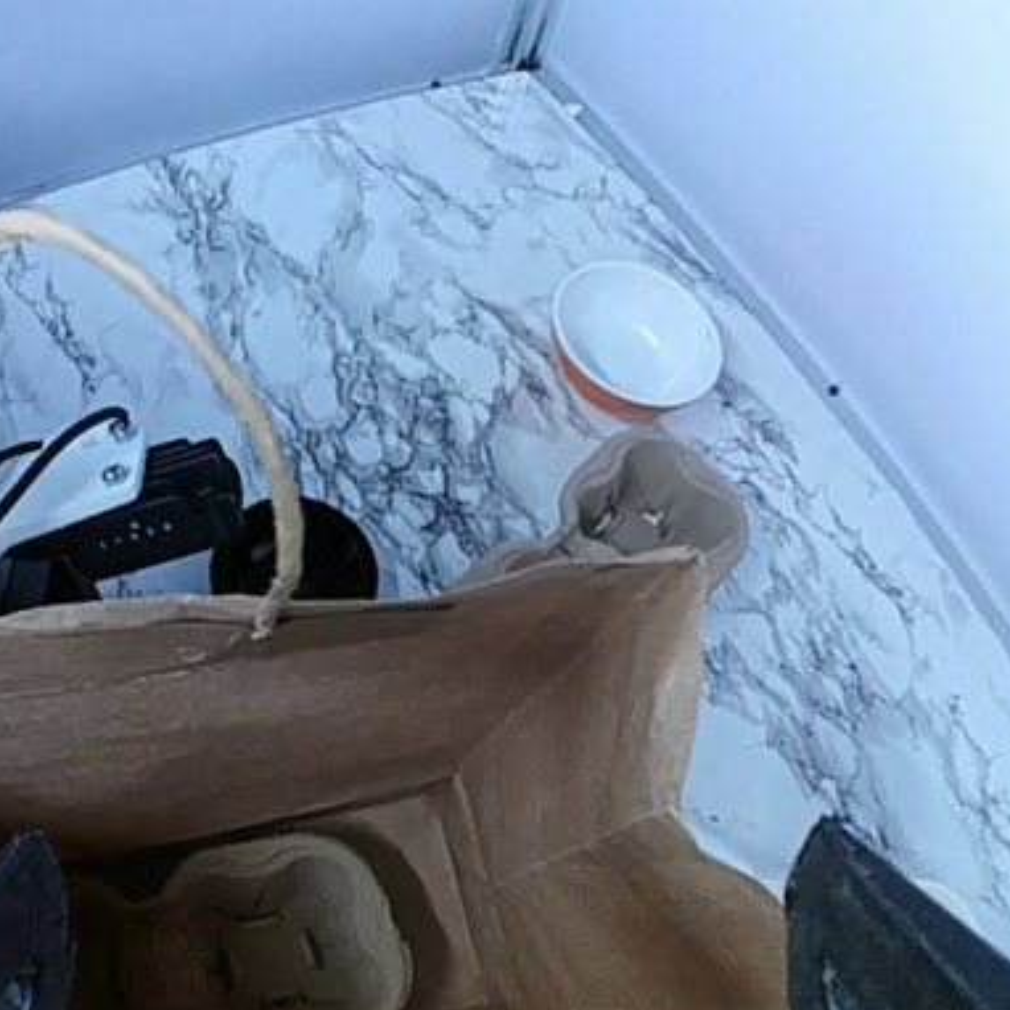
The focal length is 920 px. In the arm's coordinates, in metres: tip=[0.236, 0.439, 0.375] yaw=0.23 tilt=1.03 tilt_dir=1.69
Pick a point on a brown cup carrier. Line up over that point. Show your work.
Brown cup carrier: pixel (268, 958)
Going straight down, the gripper lands at: (288, 941)
Gap right in the picture ≈ -0.009 m
Gap up in the picture ≈ -0.009 m
Picture right, in the arm's axes = (cos(yaw), sin(yaw)) = (cos(0.23), sin(0.23)) = (0.974, 0.228)
Picture up, in the arm's axes = (-sin(yaw), cos(yaw)) = (-0.228, 0.974)
Move = gap right × picture right + gap up × picture up = -0.009 × (0.974, 0.228) + (-0.009) × (-0.228, 0.974) = (-0.007, -0.011) m
Target = tip + move = (0.236, 0.439) + (-0.007, -0.011) = (0.229, 0.428) m
Length of the move = √((-0.007)² + (-0.011)²) = 0.013 m
Lined up before the move (within 0.02 m)? 0.013 < 0.02, so yes
